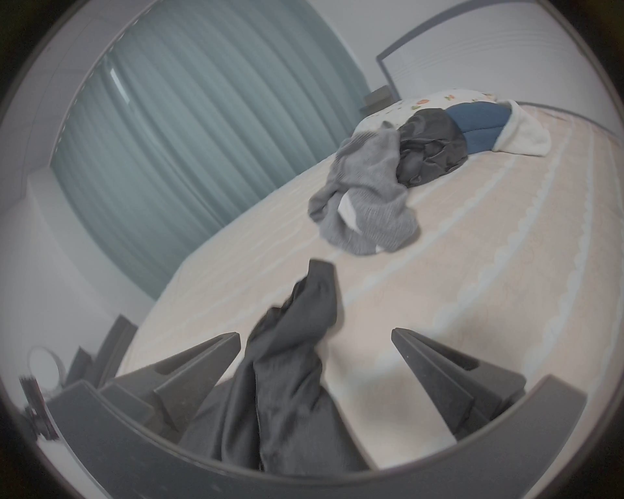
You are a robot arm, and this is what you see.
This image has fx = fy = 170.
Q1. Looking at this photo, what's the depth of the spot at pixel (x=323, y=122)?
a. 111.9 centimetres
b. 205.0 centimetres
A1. a

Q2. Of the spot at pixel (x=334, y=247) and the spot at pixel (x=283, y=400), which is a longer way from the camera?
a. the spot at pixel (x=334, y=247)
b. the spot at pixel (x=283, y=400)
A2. a

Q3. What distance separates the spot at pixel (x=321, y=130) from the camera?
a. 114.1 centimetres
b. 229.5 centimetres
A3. a

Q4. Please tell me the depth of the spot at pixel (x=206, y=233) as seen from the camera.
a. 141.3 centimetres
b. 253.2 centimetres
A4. a

